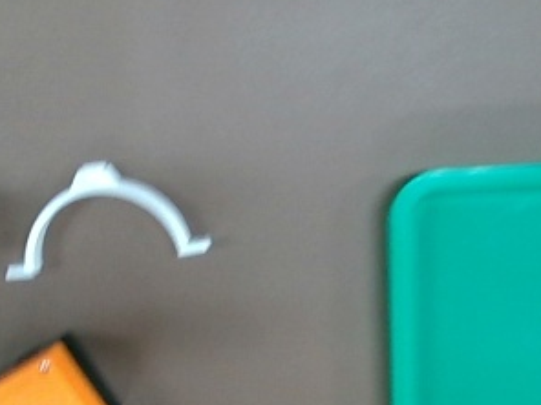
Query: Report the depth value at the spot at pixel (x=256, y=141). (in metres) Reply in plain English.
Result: Somewhere near 0.530 m.
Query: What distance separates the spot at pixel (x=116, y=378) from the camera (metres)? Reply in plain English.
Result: Around 0.554 m.
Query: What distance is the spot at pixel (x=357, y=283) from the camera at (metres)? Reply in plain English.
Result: It's roughly 0.546 m from the lens.
